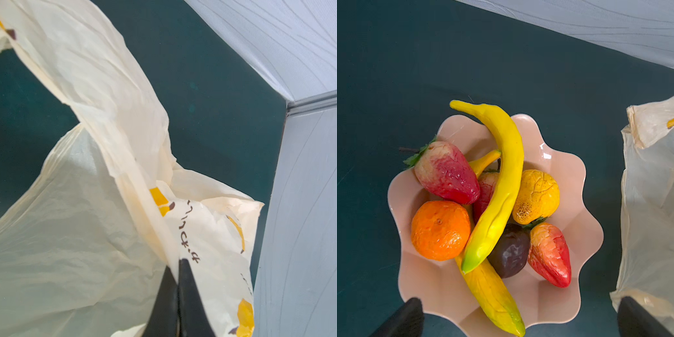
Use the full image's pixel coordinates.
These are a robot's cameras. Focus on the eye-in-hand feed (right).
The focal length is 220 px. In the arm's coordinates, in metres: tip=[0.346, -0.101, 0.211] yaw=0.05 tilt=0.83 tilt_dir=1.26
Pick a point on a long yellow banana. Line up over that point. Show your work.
Long yellow banana: pixel (500, 176)
Going straight down, the gripper lands at: (465, 284)
Gap right in the image ~ 0.027 m
Gap up in the image ~ 0.108 m
Image right, in the arm's axes = (cos(yaw), sin(yaw)) = (cos(0.05), sin(0.05)) = (0.999, 0.050)
Image up, in the arm's axes = (-sin(yaw), cos(yaw)) = (-0.050, 0.999)
Move = gap right * image right + gap up * image up = 0.027 * (0.999, 0.050) + 0.108 * (-0.050, 0.999) = (0.022, 0.109) m
New position = tip + move = (0.346, -0.101) + (0.022, 0.109) = (0.368, 0.008) m
Length of the move = sqrt(0.022**2 + 0.109**2) = 0.111 m
Lined up to begin with (within 0.02 m)? 0.111 >= 0.02, so no
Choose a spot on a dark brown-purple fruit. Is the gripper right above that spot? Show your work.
Dark brown-purple fruit: pixel (512, 249)
Going straight down, the gripper lands at: (465, 284)
Gap right in the image ~ 0.048 m
Gap up in the image ~ 0.035 m
Image right, in the arm's axes = (cos(yaw), sin(yaw)) = (cos(0.05), sin(0.05)) = (0.999, 0.050)
Image up, in the arm's axes = (-sin(yaw), cos(yaw)) = (-0.050, 0.999)
Move = gap right * image right + gap up * image up = 0.048 * (0.999, 0.050) + 0.035 * (-0.050, 0.999) = (0.046, 0.037) m
New position = tip + move = (0.346, -0.101) + (0.046, 0.037) = (0.392, -0.064) m
Length of the move = sqrt(0.046**2 + 0.037**2) = 0.059 m
Lined up (within 0.02 m)? 0.059 >= 0.02, so no
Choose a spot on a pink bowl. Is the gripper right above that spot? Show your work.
Pink bowl: pixel (548, 304)
Going straight down, the gripper lands at: (465, 284)
Gap right in the image ~ 0.098 m
Gap up in the image ~ -0.024 m
Image right, in the arm's axes = (cos(yaw), sin(yaw)) = (cos(0.05), sin(0.05)) = (0.999, 0.050)
Image up, in the arm's axes = (-sin(yaw), cos(yaw)) = (-0.050, 0.999)
Move = gap right * image right + gap up * image up = 0.098 * (0.999, 0.050) + (-0.024) * (-0.050, 0.999) = (0.099, -0.019) m
New position = tip + move = (0.346, -0.101) + (0.099, -0.019) = (0.445, -0.120) m
Length of the move = sqrt(0.099**2 + (-0.019)**2) = 0.101 m
Lined up (within 0.02 m)? 0.101 >= 0.02, so no
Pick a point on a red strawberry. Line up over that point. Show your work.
Red strawberry: pixel (447, 176)
Going straight down, the gripper lands at: (465, 284)
Gap right in the image ~ -0.029 m
Gap up in the image ~ 0.098 m
Image right, in the arm's axes = (cos(yaw), sin(yaw)) = (cos(0.05), sin(0.05)) = (0.999, 0.050)
Image up, in the arm's axes = (-sin(yaw), cos(yaw)) = (-0.050, 0.999)
Move = gap right * image right + gap up * image up = -0.029 * (0.999, 0.050) + 0.098 * (-0.050, 0.999) = (-0.034, 0.096) m
New position = tip + move = (0.346, -0.101) + (-0.034, 0.096) = (0.312, -0.005) m
Length of the move = sqrt((-0.034)**2 + 0.096**2) = 0.102 m
Lined up to begin with (within 0.02 m)? 0.102 >= 0.02, so no
